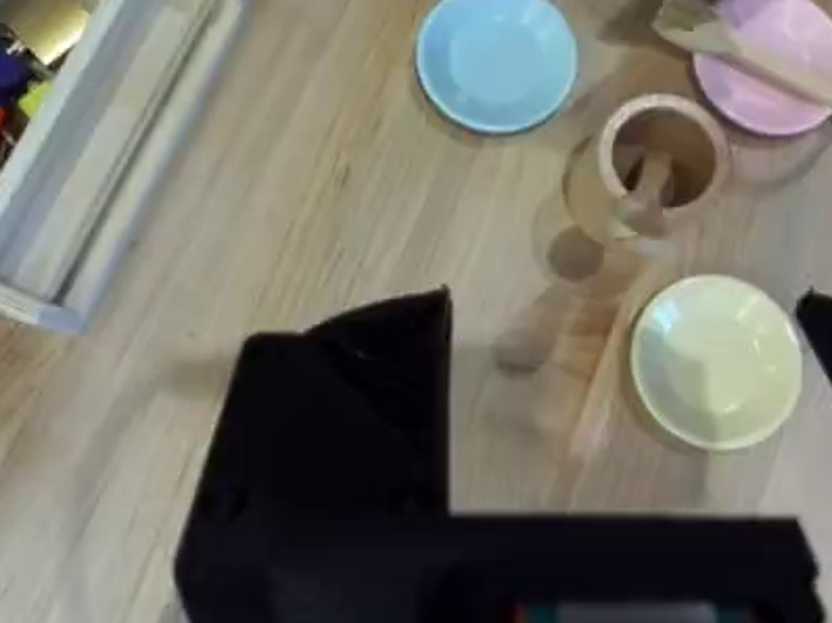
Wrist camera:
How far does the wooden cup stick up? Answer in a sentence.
In this pose, the height of the wooden cup is 2.4 inches.
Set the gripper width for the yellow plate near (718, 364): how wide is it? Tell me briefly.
Edge to edge, the yellow plate near (718, 364) spans 3.1 inches.
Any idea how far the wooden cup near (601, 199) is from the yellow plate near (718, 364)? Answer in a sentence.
The Euclidean distance from the wooden cup near (601, 199) to the yellow plate near (718, 364) measures 4.1 inches.
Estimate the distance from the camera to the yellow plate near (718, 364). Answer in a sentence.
The distance between the lens and the yellow plate near (718, 364) is 14.0 inches.
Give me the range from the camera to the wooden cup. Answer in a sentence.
In camera coordinates, the wooden cup has a depth of 12.4 inches.
